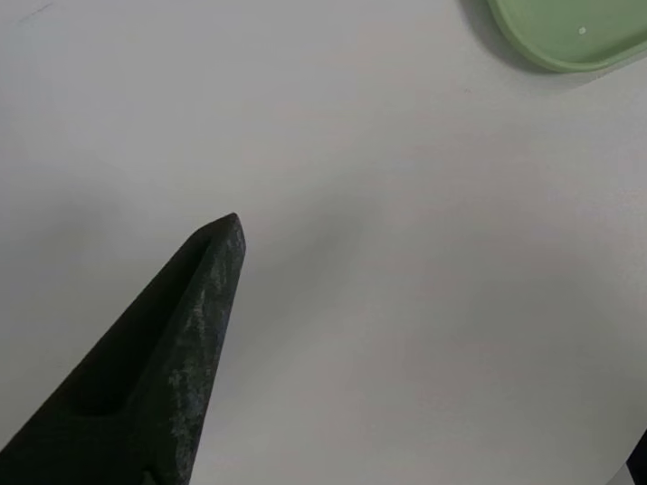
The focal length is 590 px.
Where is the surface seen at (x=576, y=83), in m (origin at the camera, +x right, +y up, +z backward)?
(0.101, 0.064, -0.222)

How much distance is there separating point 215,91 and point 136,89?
0.089 feet

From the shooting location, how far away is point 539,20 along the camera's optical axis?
217mm

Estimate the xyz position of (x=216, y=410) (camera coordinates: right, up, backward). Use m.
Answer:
(-0.039, -0.063, -0.227)

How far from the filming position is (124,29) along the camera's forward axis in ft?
0.71

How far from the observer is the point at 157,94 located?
0.22 metres

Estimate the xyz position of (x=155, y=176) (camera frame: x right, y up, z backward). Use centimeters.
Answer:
(-5.9, 2.3, -22.1)

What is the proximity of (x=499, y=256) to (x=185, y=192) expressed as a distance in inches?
4.77

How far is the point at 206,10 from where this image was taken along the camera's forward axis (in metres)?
0.22

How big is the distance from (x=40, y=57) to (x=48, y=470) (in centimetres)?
18.2

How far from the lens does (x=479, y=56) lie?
22.1cm

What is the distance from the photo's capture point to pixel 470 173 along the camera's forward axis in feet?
0.73

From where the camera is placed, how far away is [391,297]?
226 mm

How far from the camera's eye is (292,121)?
22.1 cm

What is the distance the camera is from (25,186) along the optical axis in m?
0.22

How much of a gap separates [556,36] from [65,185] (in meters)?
0.19

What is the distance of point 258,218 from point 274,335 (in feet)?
0.15
